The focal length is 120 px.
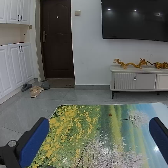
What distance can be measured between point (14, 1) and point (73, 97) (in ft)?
7.189

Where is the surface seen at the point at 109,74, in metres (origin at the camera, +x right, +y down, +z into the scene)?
(0.402, -0.151, 1.838)

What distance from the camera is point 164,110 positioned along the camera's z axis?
0.479 meters

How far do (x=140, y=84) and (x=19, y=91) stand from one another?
86.63 inches

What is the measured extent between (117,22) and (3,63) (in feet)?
6.388

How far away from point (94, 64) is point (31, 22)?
5.835 feet

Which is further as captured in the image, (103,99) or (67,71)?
(67,71)

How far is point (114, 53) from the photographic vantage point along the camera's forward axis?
5.601 ft

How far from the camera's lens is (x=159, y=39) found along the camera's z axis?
1.421 meters

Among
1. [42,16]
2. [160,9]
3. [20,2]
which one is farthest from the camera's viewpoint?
[42,16]

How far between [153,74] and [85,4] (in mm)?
1460

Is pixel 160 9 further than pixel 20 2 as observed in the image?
No

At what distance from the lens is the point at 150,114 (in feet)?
1.549

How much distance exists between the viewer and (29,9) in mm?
2119

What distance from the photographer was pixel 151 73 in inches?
55.39

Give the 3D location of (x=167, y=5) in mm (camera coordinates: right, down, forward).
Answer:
(1223, -1222, 1174)

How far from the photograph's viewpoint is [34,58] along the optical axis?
251.7 cm

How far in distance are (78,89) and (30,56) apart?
1.402m

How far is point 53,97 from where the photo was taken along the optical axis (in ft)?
6.083

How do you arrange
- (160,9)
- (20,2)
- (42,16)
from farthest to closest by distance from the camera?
(42,16)
(20,2)
(160,9)

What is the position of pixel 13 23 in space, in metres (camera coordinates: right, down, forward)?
(-1.397, -1.139, 1.778)

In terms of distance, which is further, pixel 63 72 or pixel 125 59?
pixel 63 72

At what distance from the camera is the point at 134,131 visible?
0.399 metres
